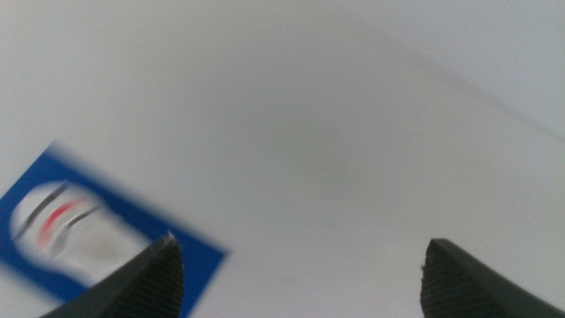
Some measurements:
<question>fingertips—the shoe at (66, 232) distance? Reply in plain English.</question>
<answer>Straight-line range from the fingertips to the shoe at (66, 232): 27.5 centimeters.</answer>
